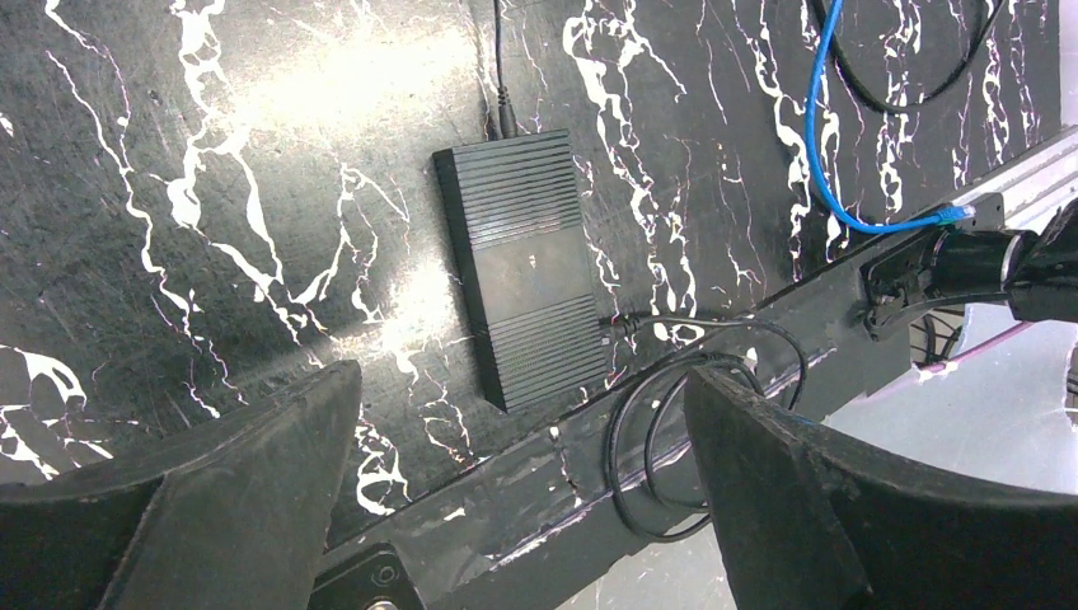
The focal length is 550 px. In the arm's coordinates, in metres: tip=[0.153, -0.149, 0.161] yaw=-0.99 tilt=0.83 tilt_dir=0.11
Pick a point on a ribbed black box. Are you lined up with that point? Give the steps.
Ribbed black box: at (506, 178)
Spot straight below the gripper: (391, 301)
Error right in the image: about 0.053 m
Error up in the image: about 0.062 m
Image right, in the arm's axes = (cos(yaw), sin(yaw)) = (cos(-0.99), sin(-0.99)) = (0.549, -0.836)
Image up, in the arm's axes = (-sin(yaw), cos(yaw)) = (0.836, 0.549)
Move = error right * image right + error up * image up = 0.053 * (0.549, -0.836) + 0.062 * (0.836, 0.549) = (0.081, -0.010) m
Goal = tip + move = (0.153, -0.149) + (0.081, -0.010) = (0.234, -0.159) m
Distance to move = sqrt(0.081^2 + (-0.010)^2) = 0.082 m
Lined up (within 0.02 m)? 0.082 >= 0.02, so no
